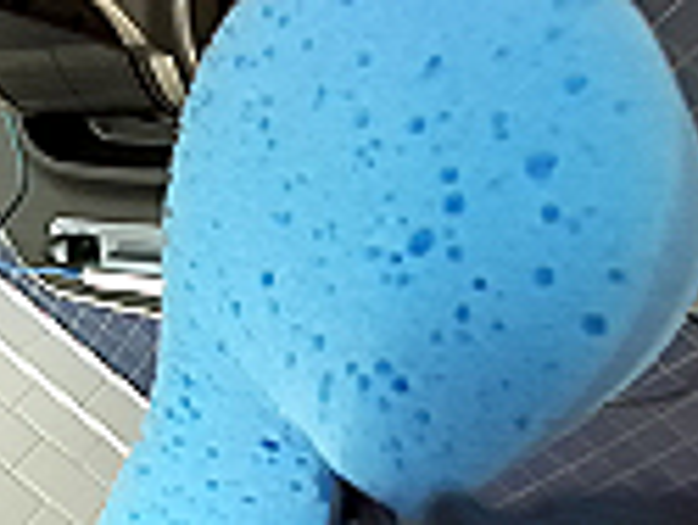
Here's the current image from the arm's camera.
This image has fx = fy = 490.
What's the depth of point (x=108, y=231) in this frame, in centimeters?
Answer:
Roughly 43.0 centimeters
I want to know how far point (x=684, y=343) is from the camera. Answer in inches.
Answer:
Roughly 29.2 inches
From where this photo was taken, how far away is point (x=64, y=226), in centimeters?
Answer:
Roughly 44.0 centimeters
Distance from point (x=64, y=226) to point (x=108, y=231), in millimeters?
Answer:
Roughly 52 millimeters
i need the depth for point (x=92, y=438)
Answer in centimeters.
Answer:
Roughly 82.7 centimeters
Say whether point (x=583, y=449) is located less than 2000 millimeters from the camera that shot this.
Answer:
Yes
